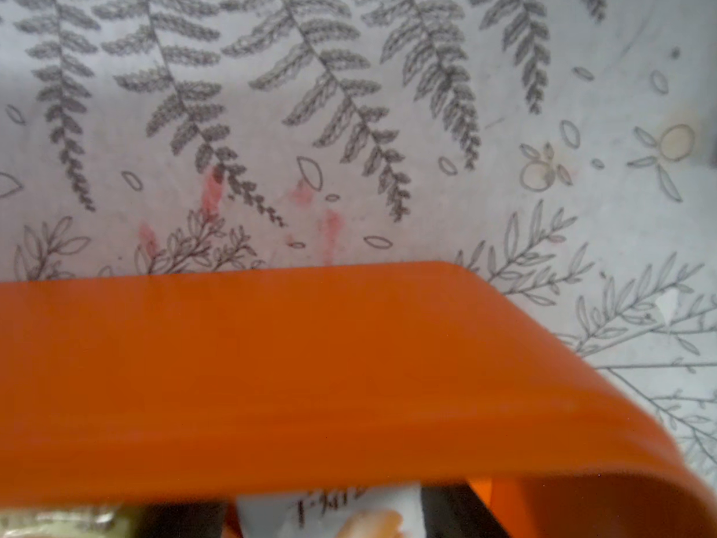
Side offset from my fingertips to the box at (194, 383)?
left: 1.8cm

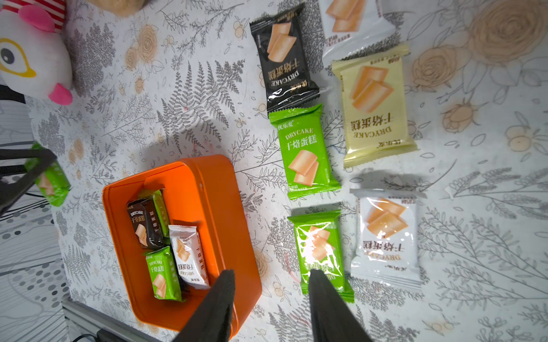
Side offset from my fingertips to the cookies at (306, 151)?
right: 3.1cm

